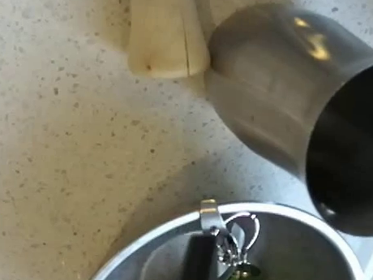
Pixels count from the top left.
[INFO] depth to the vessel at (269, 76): 29.4 cm
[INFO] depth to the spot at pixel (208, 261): 14.1 cm
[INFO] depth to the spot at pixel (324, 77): 25.8 cm
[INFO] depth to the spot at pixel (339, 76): 25.1 cm
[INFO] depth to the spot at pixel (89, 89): 36.4 cm
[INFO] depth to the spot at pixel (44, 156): 37.1 cm
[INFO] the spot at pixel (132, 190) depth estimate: 39.2 cm
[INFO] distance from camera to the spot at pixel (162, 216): 40.3 cm
